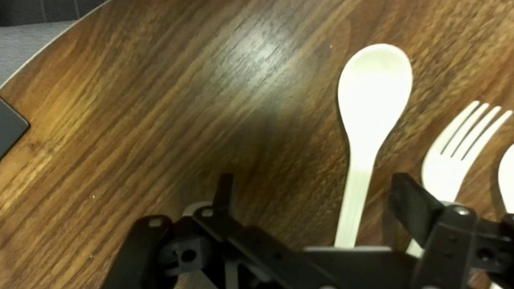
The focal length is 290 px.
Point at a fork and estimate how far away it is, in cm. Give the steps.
Location: (441, 173)
Edges: (441, 132), (477, 156)
Span in the image = sqrt((477 - 441)**2 + (156 - 132)**2) = 43 px
True span ~ 2.4 cm
Depth = focal length * true span / span in the image = 290 * 2.4 / 43 = 16.2 cm
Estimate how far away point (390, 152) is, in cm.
16.7
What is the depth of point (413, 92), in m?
0.162
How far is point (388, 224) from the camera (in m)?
0.174
